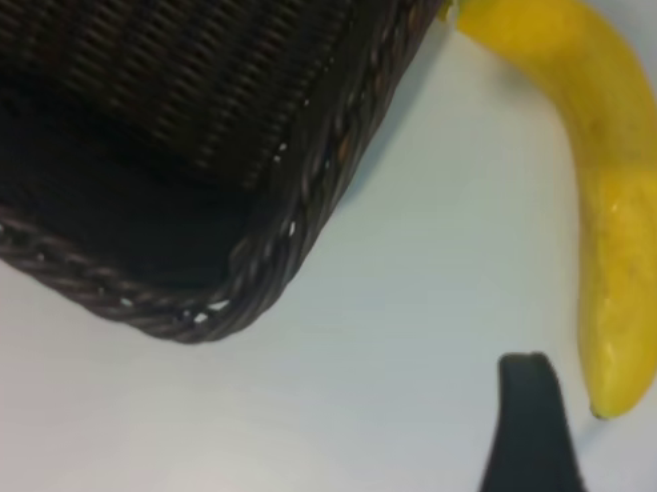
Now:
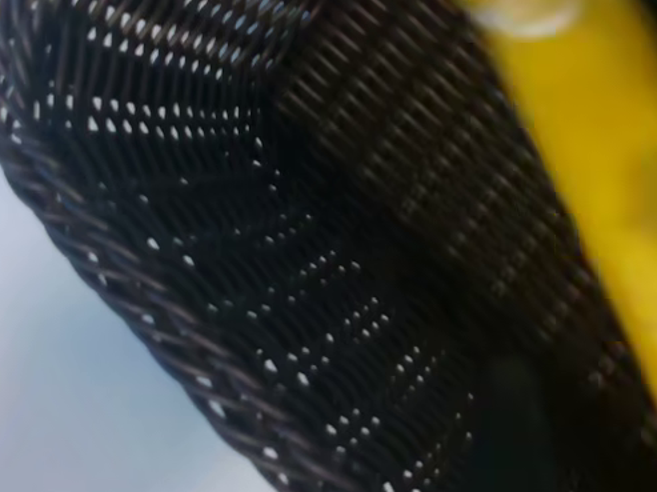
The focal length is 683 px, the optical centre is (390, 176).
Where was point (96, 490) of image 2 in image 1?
out of view
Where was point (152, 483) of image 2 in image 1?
out of view
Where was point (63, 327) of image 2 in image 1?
out of view
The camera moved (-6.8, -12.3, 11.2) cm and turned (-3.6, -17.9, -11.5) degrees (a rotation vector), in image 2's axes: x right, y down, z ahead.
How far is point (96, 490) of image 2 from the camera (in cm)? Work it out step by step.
In image 1: out of view, so can't triangulate
Estimated depth: about 25.2 cm
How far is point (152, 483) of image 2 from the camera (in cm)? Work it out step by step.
In image 1: out of view, so can't triangulate
Estimated depth: about 24.7 cm
